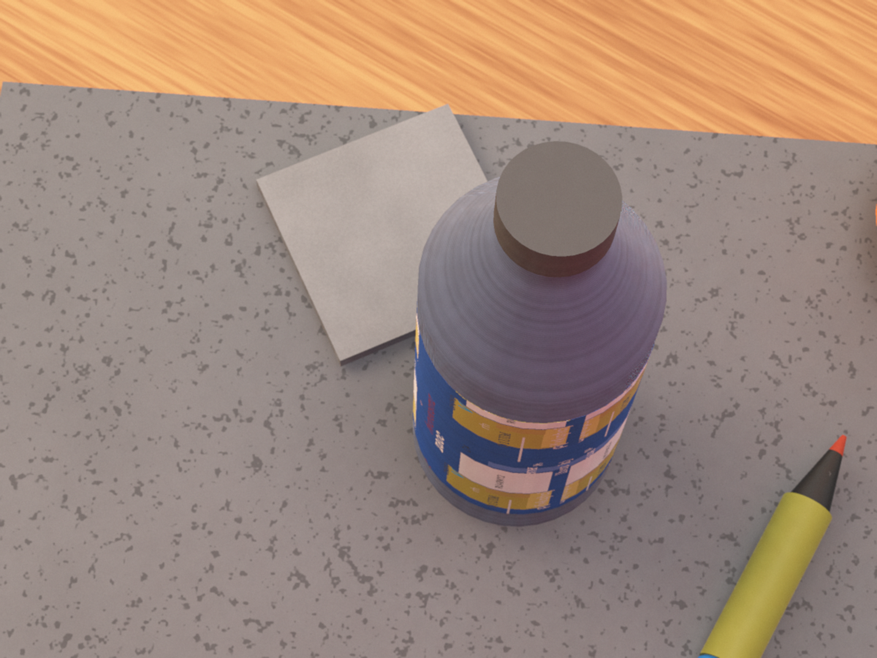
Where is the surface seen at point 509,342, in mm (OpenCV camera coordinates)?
(18, 3, 484)

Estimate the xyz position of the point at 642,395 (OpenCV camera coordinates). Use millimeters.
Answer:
(66, 22, 626)

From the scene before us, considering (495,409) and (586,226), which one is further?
(495,409)

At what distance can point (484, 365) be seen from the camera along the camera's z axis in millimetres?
492

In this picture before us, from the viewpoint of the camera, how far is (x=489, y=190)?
501 mm

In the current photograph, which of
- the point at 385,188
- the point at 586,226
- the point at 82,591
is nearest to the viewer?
the point at 586,226

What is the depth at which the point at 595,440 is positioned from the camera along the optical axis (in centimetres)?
54.2

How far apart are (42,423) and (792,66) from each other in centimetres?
28.4

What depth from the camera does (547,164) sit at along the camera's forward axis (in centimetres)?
45.9

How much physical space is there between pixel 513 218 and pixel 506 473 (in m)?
0.123

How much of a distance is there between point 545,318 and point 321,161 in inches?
7.50

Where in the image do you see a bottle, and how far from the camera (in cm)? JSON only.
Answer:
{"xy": [532, 335], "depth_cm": 48.1}

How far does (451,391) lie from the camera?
51.7 centimetres

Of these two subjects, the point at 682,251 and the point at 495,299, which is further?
the point at 682,251

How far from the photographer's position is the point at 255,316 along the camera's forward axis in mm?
633

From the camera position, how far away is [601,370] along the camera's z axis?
49.2 cm

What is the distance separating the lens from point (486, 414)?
0.514m

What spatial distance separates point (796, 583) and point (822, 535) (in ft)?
0.060
